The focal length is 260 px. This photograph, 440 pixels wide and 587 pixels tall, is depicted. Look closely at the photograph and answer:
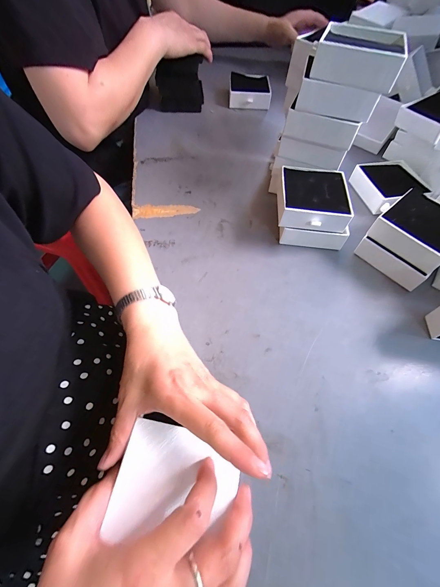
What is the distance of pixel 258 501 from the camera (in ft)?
0.747

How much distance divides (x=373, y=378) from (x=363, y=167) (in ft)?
1.163

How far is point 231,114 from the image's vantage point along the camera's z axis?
596mm

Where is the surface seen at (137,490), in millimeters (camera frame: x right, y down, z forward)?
(-62, 147, 198)

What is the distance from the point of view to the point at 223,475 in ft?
0.670

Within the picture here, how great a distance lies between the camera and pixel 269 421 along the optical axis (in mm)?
260

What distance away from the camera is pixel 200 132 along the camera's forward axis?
553 mm

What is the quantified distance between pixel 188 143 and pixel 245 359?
0.461 m

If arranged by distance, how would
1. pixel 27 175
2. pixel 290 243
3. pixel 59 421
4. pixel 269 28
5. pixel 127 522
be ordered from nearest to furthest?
1. pixel 127 522
2. pixel 27 175
3. pixel 59 421
4. pixel 290 243
5. pixel 269 28

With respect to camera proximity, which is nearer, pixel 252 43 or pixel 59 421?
pixel 59 421

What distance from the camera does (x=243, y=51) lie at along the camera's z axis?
825 mm

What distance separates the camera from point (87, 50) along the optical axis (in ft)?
1.156

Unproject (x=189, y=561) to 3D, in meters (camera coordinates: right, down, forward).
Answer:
(-0.019, 0.165, 0.162)

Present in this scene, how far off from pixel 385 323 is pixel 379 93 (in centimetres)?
26.2

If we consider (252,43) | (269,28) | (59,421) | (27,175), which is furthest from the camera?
(252,43)

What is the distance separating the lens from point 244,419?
0.684 feet

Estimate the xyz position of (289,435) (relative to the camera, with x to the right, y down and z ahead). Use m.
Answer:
(0.067, 0.137, 0.254)

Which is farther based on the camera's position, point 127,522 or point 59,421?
point 59,421

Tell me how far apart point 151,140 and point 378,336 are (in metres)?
0.543

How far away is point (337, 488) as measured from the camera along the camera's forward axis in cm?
23.3

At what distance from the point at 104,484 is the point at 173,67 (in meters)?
0.650

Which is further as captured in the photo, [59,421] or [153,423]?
[59,421]

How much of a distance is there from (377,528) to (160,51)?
668 millimetres
